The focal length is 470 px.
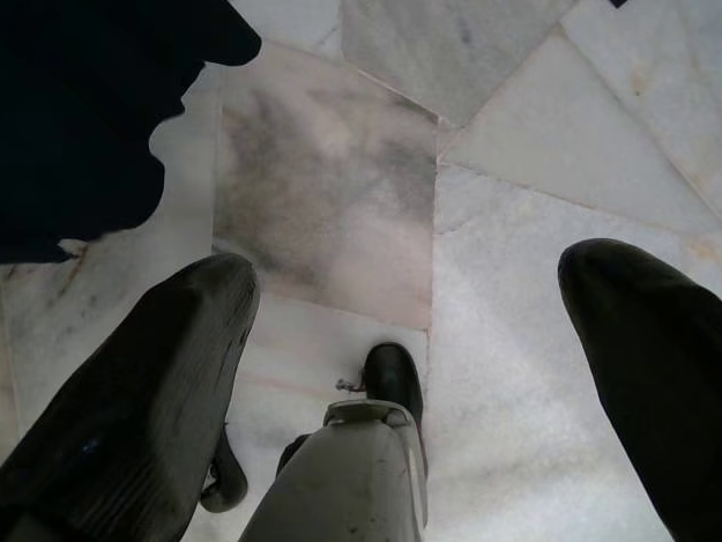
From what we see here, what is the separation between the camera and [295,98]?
65.9cm

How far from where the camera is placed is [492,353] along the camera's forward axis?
0.62 metres

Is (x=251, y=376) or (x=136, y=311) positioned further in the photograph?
(x=251, y=376)

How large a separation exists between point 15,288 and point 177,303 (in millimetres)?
783

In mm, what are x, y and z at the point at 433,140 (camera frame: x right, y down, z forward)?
(100, -179, 640)

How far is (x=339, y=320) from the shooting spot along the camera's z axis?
2.097ft

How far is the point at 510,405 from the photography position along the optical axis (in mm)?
616

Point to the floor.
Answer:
(531,169)

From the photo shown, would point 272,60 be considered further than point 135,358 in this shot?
Yes

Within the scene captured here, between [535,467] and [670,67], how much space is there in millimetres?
561

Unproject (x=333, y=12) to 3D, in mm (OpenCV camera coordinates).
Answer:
(-39, -367, 659)

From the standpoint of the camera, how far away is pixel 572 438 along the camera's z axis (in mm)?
610

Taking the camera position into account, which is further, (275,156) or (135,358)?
(275,156)

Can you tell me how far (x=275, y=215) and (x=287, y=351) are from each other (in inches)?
7.46

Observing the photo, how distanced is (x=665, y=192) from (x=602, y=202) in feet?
0.27

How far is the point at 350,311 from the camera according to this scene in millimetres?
638

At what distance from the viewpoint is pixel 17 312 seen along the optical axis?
68.6 cm

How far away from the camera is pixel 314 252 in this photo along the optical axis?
0.65 meters
